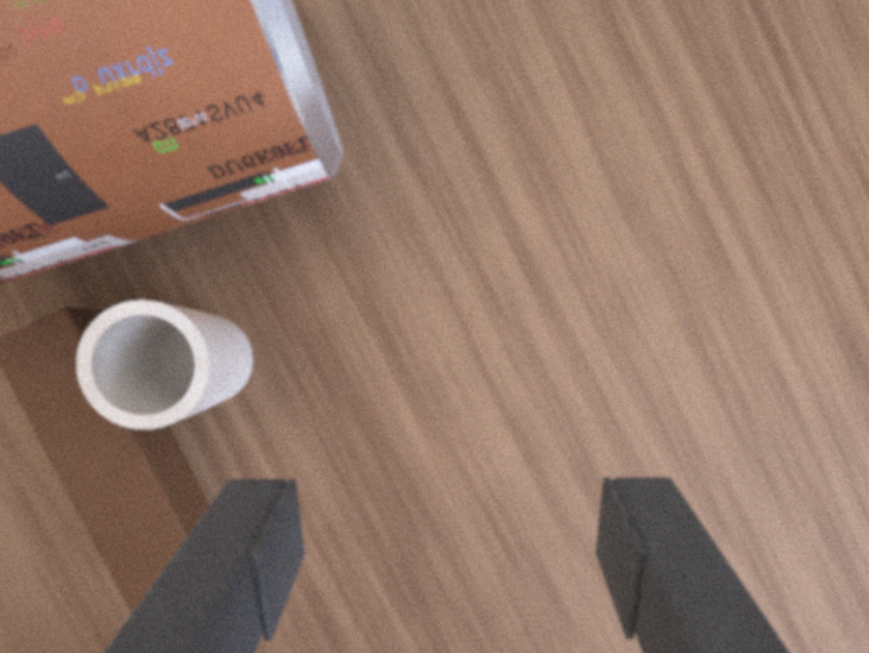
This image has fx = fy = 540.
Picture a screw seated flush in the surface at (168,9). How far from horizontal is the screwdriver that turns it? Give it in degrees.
67 degrees
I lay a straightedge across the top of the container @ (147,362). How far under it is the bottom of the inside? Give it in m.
0.03 m
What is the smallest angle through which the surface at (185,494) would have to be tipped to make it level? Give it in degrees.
90 degrees
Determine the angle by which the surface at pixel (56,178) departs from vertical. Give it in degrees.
37 degrees
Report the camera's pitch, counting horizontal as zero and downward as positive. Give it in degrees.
89 degrees
